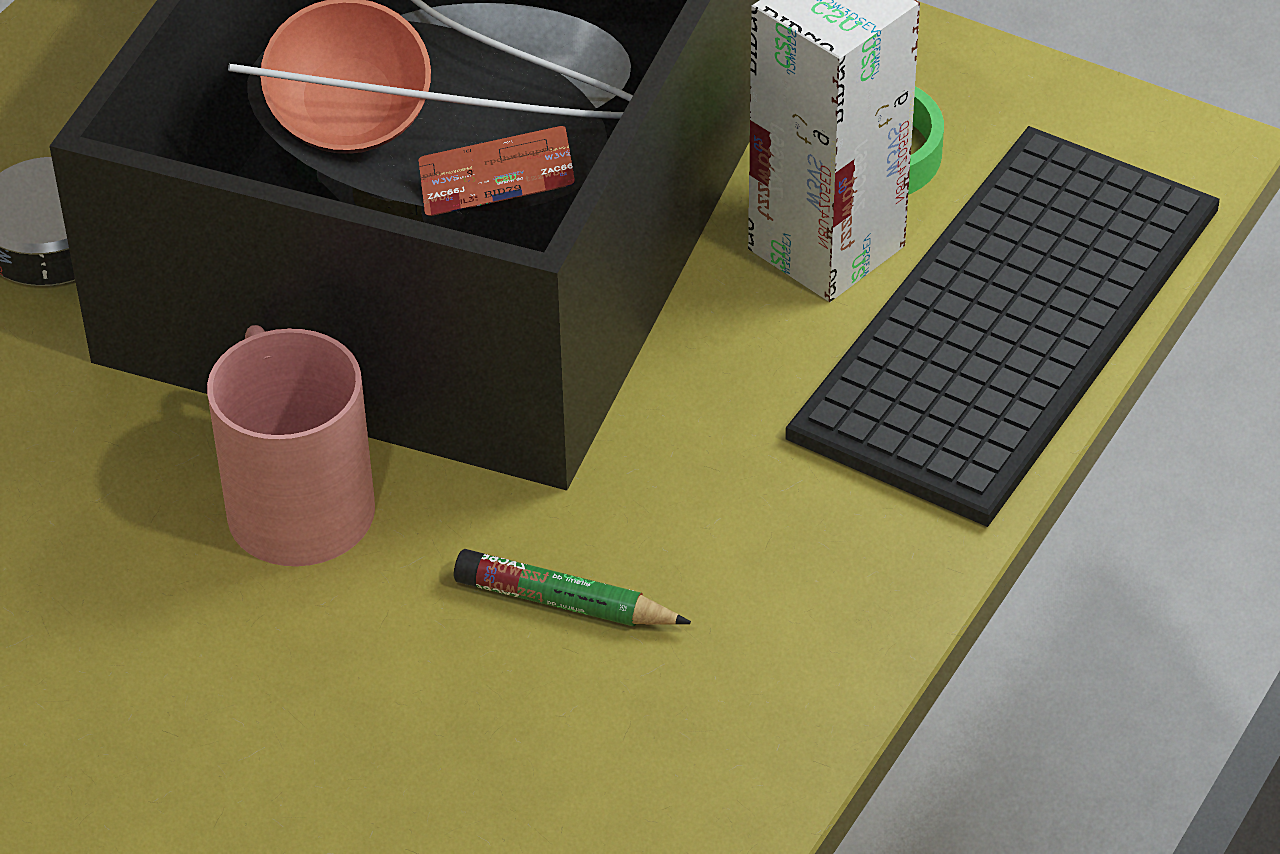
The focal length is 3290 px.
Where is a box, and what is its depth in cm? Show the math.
Pixel: (830, 136)
Edge pixels: (750, 149), (910, 151)
Size in pixels = √((910 - 750)² + (151 - 149)²) = 160 px
Actual size ≈ 9.4 cm
Distance from the camera = focal length × actual size / size in pixels = 3290 × 9.4 / 160 = 193.3 cm
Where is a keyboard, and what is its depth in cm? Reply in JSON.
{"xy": [1003, 325], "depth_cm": 191.9}
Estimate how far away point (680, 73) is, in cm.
186.6
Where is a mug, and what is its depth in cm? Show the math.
Pixel: (296, 474)
Edge pixels: (278, 329), (303, 565)
Size in pixels = √((303 - 278)² + (565 - 329)²) = 237 px
Actual size ≈ 13.1 cm
Distance from the camera = focal length × actual size / size in pixels = 3290 × 13.1 / 237 = 181.9 cm
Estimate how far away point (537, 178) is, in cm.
185.1
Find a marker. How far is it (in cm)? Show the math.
Pixel: (560, 590)
Edge pixels: (455, 564), (690, 622)
Size in pixels = √((690 - 455)² + (622 - 564)²) = 242 px
Actual size ≈ 13.4 cm
Distance from the camera = focal length × actual size / size in pixels = 3290 × 13.4 / 242 = 182.2 cm
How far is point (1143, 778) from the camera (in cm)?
267.4
